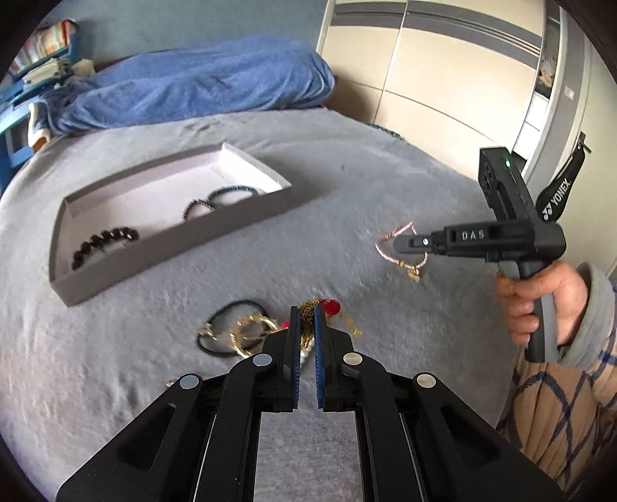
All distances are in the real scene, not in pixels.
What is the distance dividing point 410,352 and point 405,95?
4.948 feet

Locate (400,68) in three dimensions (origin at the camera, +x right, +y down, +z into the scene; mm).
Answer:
(572, -1160, 1056)

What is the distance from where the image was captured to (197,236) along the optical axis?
220 millimetres

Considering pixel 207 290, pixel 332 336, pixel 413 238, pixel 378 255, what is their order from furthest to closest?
pixel 378 255
pixel 413 238
pixel 207 290
pixel 332 336

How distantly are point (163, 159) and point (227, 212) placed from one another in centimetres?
19.1

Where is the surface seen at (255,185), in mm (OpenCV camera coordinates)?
(-78, -102, 331)

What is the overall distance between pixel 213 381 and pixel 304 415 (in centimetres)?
9.1

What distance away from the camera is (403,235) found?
24.1 cm

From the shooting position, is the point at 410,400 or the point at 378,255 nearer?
the point at 410,400

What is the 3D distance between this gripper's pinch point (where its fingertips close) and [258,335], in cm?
6.0

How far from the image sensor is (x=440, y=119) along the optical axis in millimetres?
1009

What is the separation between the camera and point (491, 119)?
77.6cm

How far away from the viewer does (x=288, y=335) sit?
0.095 m

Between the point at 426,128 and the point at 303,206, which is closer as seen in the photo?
the point at 303,206

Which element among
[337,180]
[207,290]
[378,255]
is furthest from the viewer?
[337,180]

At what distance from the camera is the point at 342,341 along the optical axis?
92 millimetres

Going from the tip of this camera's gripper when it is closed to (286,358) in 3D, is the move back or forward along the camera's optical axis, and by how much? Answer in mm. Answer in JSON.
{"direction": "back", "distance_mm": 49}

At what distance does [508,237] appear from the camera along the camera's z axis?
13.6cm

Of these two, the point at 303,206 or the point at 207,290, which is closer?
the point at 207,290

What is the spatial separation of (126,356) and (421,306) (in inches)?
10.63

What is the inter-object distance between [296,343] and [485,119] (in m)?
1.351

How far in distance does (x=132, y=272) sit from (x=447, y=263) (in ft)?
1.196

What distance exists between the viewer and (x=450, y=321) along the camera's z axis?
207mm

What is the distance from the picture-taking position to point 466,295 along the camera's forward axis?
23.8 centimetres

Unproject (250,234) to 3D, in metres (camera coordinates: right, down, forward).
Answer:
(-0.065, -0.023, 0.256)

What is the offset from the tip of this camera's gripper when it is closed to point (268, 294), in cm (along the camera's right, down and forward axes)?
(-3.4, -0.1, 7.3)

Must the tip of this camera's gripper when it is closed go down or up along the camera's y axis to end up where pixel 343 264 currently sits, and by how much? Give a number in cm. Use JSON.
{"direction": "up", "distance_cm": 2.6}
